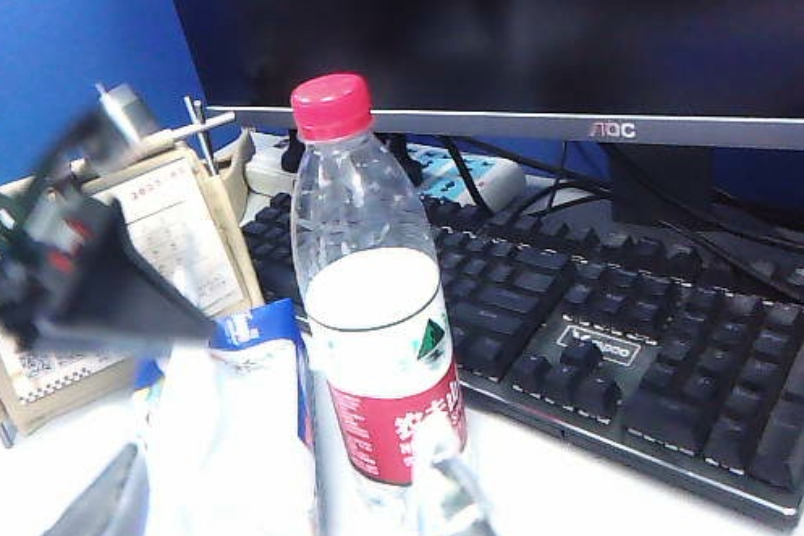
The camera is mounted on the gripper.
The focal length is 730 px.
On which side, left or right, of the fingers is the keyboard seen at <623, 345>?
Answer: Right
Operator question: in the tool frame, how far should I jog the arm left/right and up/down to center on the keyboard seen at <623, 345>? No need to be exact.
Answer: Right by 15 centimeters, down by 21 centimeters
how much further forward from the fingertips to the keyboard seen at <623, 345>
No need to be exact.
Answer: Roughly 23 centimeters
